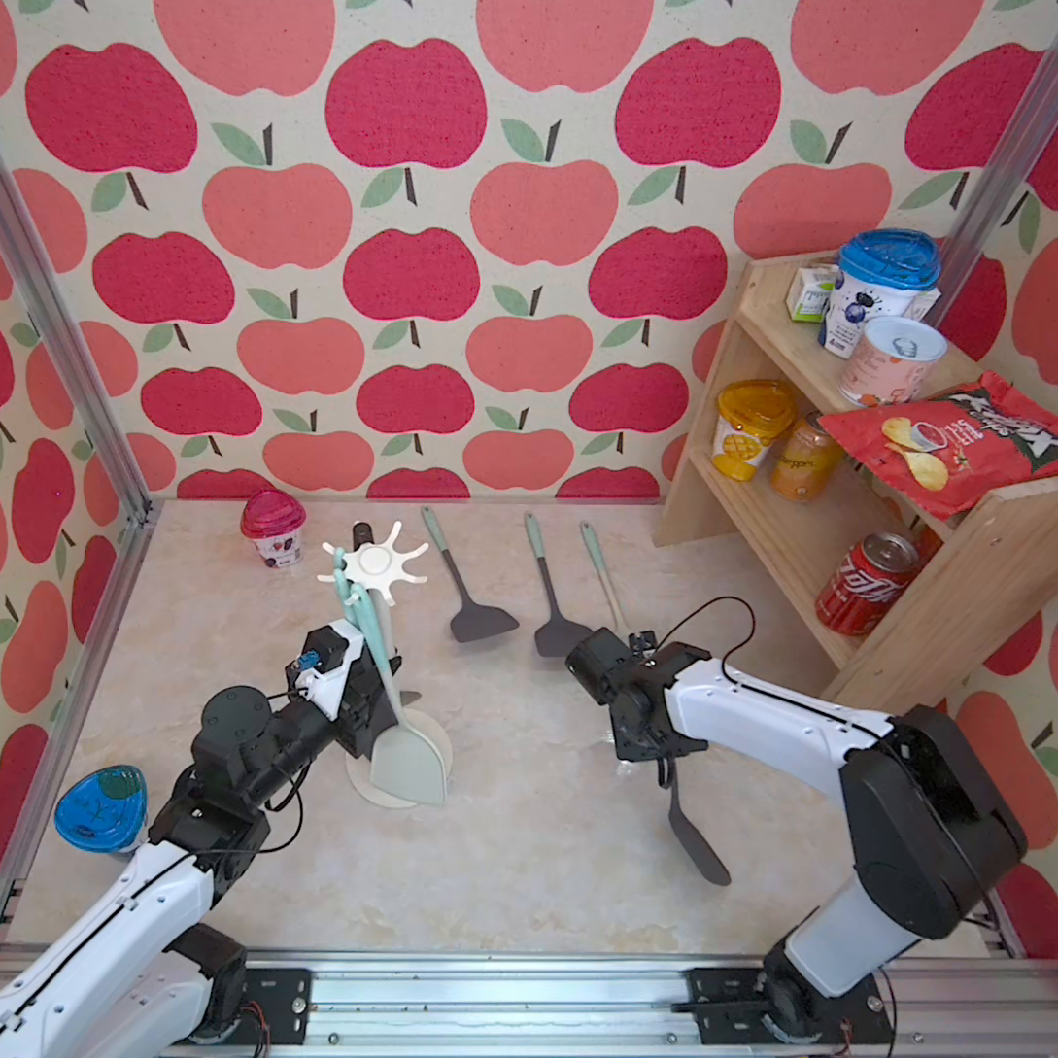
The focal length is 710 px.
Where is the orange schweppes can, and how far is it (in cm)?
(804, 462), 88.4 cm
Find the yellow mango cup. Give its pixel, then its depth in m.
(753, 412), 0.909 m
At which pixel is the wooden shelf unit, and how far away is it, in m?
(757, 475), 0.963 m
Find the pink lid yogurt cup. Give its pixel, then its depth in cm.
(271, 520), 107.2 cm
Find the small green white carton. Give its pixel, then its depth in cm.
(812, 286), 79.5 cm
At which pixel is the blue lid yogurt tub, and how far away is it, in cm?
(879, 274), 70.6 cm
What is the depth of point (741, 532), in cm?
92.1
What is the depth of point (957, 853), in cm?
46.9
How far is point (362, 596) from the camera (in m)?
0.609
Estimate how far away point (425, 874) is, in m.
0.846
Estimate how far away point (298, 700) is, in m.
0.690
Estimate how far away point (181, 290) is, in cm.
98.1
